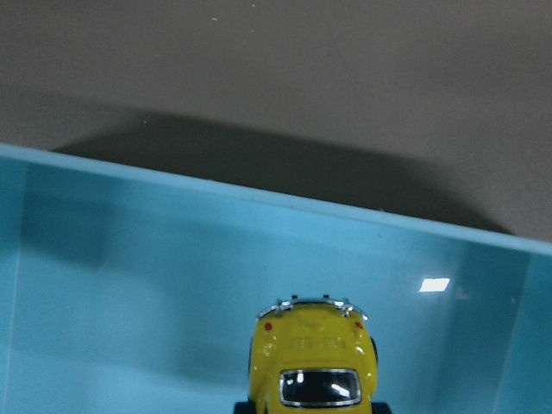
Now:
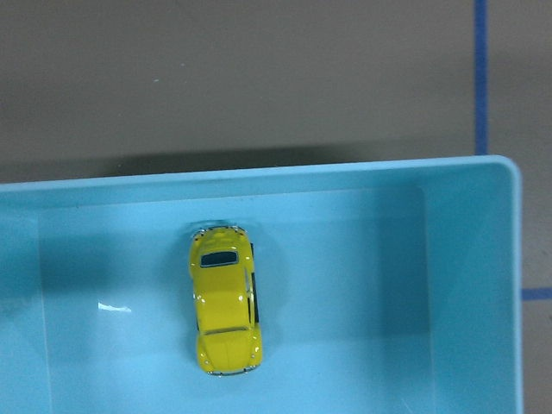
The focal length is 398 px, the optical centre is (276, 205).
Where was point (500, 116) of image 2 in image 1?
out of view
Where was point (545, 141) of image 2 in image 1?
out of view
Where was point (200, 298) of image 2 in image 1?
moved
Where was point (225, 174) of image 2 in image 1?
moved
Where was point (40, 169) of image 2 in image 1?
[40, 103]
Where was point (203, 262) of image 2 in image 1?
moved
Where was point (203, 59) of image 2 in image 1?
[248, 13]
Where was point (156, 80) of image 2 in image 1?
[189, 27]
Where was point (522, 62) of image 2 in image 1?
out of view
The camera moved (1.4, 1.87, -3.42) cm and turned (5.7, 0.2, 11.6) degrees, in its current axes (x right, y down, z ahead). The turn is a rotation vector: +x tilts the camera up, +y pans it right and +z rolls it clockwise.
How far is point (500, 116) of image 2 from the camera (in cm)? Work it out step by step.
In image 1: out of view, so can't triangulate
Depth by eye ≈ 29.8 cm
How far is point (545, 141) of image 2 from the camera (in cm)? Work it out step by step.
In image 1: out of view, so can't triangulate
Depth by eye ≈ 29.9 cm
